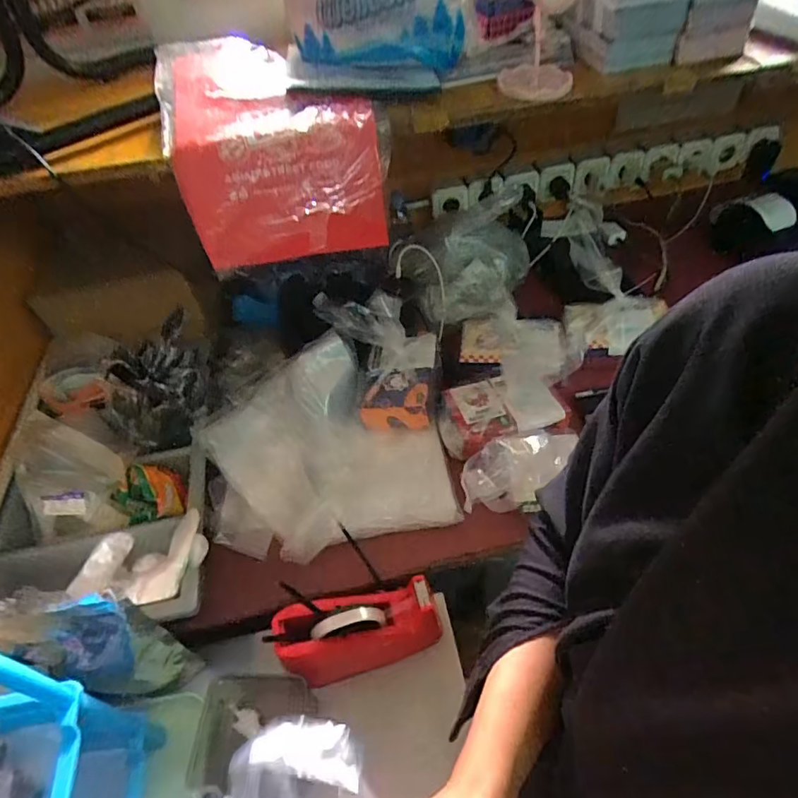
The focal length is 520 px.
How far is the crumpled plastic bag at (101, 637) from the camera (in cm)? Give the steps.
Edges: (0, 645), (202, 662)
True size ≈ 23.1 cm
Size in pixels = sqrt((202 - 0)^2 + (662 - 645)^2) = 203 px
Distance from the camera = focal length * true size / size in pixels = 520 * 23.1 / 203 = 59.2 cm
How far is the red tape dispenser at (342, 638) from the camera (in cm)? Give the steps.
Edges: (274, 654), (436, 605)
True size ≈ 21.0 cm
Size in pixels = sqrt((436 - 274)^2 + (654 - 605)^2) = 169 px
Distance from the camera = focal length * true size / size in pixels = 520 * 21.0 / 169 = 64.6 cm
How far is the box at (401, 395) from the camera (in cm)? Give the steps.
Edges: (361, 400), (432, 400)
True size ≈ 11.6 cm
Size in pixels = 432 - 361 = 71 px
Distance from the camera = focal length * true size / size in pixels = 520 * 11.6 / 71 = 85.0 cm
